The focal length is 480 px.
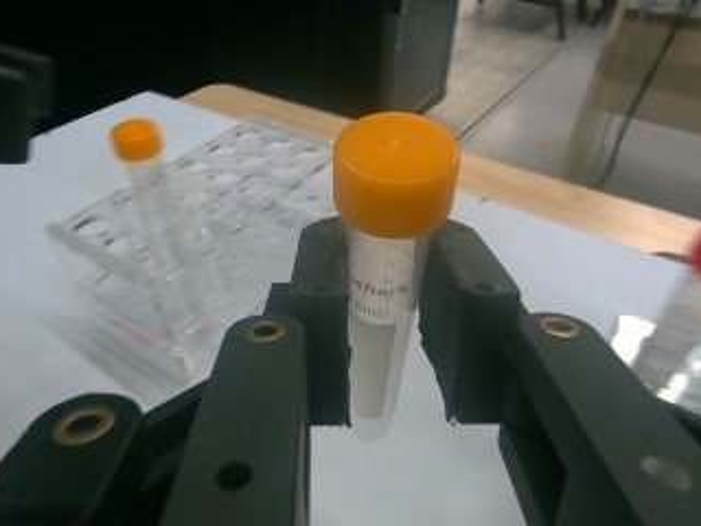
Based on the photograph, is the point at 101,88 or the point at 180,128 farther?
the point at 101,88

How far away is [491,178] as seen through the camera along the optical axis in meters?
0.452

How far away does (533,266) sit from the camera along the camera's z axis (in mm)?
328

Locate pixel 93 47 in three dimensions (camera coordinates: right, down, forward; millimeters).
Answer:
(-544, -457, 999)

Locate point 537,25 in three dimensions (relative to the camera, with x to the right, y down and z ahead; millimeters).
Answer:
(1272, -1616, 3215)

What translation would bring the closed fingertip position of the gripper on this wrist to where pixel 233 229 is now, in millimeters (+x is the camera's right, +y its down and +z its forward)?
(-69, -24, 133)

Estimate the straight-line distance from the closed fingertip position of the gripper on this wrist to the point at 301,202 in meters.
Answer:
0.228

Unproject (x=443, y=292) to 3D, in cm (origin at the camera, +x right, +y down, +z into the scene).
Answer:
(1.6, 0.5, 8.4)

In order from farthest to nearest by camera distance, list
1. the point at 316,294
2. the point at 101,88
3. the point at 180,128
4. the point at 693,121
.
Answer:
the point at 693,121 → the point at 101,88 → the point at 180,128 → the point at 316,294

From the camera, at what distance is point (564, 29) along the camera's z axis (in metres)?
3.065

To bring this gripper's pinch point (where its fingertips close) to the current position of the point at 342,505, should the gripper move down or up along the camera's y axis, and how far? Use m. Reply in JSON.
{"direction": "down", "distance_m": 0.100}

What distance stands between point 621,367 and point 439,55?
6.498 ft

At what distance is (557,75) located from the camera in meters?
2.510

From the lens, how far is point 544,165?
1.811 m

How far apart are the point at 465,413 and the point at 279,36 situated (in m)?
1.398

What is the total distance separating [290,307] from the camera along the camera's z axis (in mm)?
76

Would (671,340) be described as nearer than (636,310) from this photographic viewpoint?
Yes

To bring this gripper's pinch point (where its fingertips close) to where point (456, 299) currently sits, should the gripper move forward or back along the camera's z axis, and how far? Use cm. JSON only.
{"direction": "back", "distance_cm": 3.5}

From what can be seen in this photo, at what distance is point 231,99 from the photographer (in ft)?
1.874

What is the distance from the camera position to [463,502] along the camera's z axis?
0.211 m

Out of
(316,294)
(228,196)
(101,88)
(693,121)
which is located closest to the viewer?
(316,294)

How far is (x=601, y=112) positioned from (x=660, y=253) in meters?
1.188

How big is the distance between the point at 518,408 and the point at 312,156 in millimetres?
247

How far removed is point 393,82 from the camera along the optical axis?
155.1 cm

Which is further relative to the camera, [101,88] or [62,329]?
[101,88]

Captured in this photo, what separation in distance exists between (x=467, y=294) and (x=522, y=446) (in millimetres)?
28

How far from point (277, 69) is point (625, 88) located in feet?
3.164
